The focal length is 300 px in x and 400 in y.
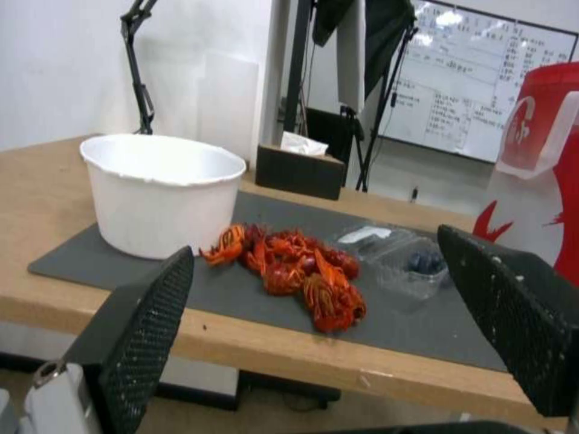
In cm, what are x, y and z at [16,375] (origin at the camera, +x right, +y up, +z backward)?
(-103.3, -45.1, -110.5)

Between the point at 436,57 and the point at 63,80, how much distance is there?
2579 millimetres

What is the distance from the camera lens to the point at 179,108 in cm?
86.0

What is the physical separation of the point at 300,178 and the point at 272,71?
34.3 centimetres

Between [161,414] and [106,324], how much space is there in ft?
4.006

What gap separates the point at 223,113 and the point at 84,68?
0.402 metres

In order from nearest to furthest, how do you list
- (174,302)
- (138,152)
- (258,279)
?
(174,302) < (258,279) < (138,152)

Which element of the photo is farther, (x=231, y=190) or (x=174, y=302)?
(x=231, y=190)

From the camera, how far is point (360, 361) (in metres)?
0.302

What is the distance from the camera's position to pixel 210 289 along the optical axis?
35.1 cm

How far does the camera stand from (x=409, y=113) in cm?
257.1

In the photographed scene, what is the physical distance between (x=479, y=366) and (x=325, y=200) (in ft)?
1.587

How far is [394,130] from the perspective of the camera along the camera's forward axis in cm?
260.3

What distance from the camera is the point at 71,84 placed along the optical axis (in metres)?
0.832

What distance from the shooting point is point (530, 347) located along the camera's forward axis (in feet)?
0.233

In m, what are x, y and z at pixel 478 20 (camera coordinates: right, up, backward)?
(1.537, 1.197, -2.388)

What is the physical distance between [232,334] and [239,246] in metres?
0.113

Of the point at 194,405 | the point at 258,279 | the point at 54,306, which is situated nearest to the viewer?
the point at 54,306

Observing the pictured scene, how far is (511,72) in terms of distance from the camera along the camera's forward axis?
247.8 centimetres

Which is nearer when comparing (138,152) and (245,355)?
(245,355)

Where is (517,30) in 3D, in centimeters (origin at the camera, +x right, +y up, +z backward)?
(185.9, 114.2, -239.8)

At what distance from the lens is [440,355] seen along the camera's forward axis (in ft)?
1.087

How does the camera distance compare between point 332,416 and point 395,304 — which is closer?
point 395,304
